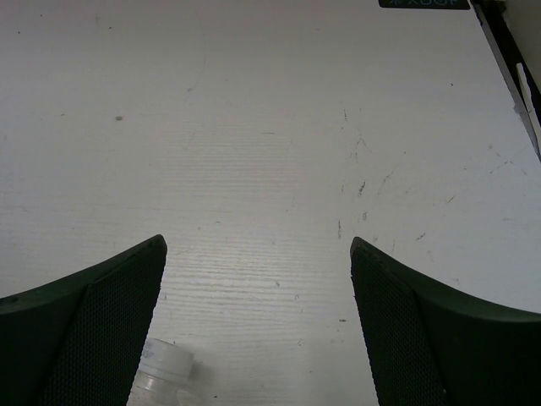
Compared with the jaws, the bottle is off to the left.
